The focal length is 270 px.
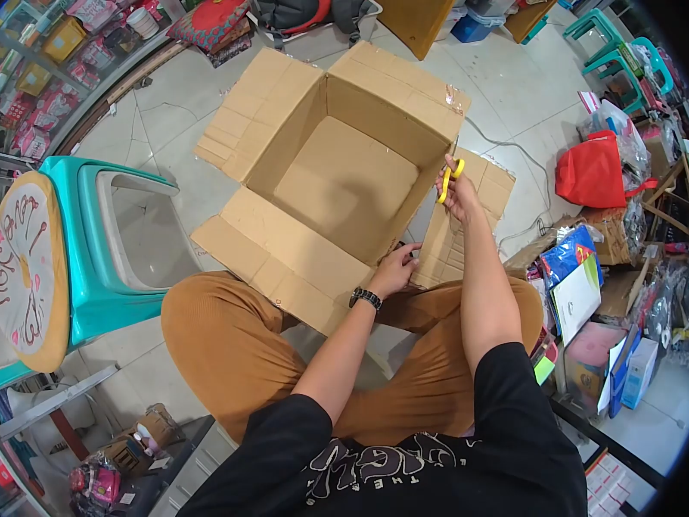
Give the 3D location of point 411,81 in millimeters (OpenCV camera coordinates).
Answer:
(173, -431, 528)

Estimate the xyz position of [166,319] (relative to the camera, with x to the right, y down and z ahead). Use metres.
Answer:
(-0.221, 0.077, 0.270)

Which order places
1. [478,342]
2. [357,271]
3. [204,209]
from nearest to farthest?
[478,342] → [357,271] → [204,209]

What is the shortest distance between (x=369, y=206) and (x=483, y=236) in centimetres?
39.7

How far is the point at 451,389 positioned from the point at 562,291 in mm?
544

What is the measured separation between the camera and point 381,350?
761 millimetres

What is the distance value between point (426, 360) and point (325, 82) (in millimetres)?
647

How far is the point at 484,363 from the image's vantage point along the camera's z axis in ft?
0.890

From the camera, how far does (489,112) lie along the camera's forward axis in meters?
0.788

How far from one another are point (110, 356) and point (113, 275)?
811mm

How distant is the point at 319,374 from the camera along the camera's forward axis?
0.324 meters

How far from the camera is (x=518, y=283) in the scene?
364 mm

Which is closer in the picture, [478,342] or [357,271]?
[478,342]

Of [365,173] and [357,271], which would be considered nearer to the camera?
[357,271]

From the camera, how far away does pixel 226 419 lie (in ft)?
0.991

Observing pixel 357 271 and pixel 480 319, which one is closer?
pixel 480 319

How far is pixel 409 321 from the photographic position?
537 mm

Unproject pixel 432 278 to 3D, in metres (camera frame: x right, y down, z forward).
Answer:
(0.191, 0.043, 0.555)

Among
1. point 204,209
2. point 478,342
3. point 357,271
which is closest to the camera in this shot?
point 478,342

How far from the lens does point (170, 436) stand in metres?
0.663

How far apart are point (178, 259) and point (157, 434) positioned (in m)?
0.659

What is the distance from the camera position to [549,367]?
1.772 feet

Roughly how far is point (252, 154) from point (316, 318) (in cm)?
36.2
